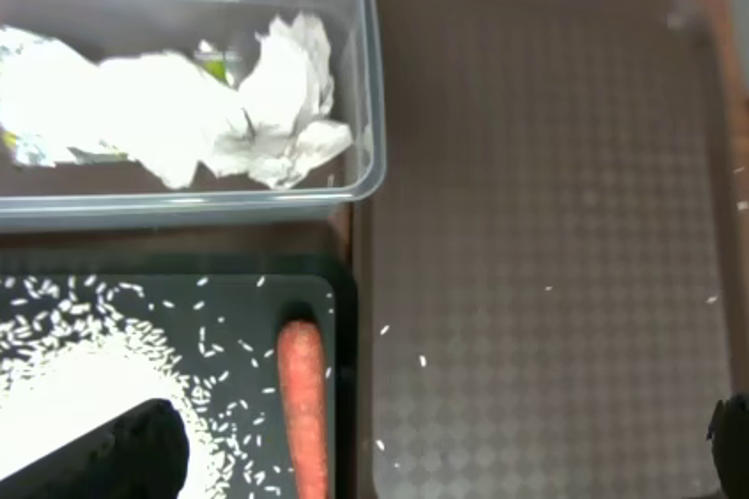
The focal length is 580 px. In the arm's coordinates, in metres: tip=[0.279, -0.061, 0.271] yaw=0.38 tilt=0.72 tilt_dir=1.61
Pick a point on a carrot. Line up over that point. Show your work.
Carrot: pixel (301, 344)
Going straight down, the gripper lands at: (318, 369)
Gap right in the image ≈ -0.011 m
Gap up in the image ≈ 0.014 m
Image right, in the arm's axes = (cos(yaw), sin(yaw)) = (cos(0.38), sin(0.38)) = (0.929, 0.371)
Image up, in the arm's axes = (-sin(yaw), cos(yaw)) = (-0.371, 0.929)
Move = gap right * image right + gap up * image up = -0.011 * (0.929, 0.371) + 0.014 * (-0.371, 0.929) = (-0.015, 0.009) m
Goal = tip + move = (0.279, -0.061) + (-0.015, 0.009) = (0.264, -0.052) m
Length of the move = sqrt((-0.015)^2 + 0.009^2) = 0.017 m
Already lined up (within 0.02 m)? 0.017 < 0.02, so yes
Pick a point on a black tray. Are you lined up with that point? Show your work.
Black tray: pixel (308, 291)
Going straight down, the gripper lands at: (318, 369)
Gap right in the image ≈ -0.007 m
Gap up in the image ≈ 0.048 m
Image right, in the arm's axes = (cos(yaw), sin(yaw)) = (cos(0.38), sin(0.38)) = (0.929, 0.371)
Image up, in the arm's axes = (-sin(yaw), cos(yaw)) = (-0.371, 0.929)
Move = gap right * image right + gap up * image up = -0.007 * (0.929, 0.371) + 0.048 * (-0.371, 0.929) = (-0.024, 0.042) m
Goal = tip + move = (0.279, -0.061) + (-0.024, 0.042) = (0.255, -0.019) m
Length of the move = sqrt((-0.024)^2 + 0.042^2) = 0.048 m
Lined up (within 0.02 m)? 0.048 >= 0.02, so no
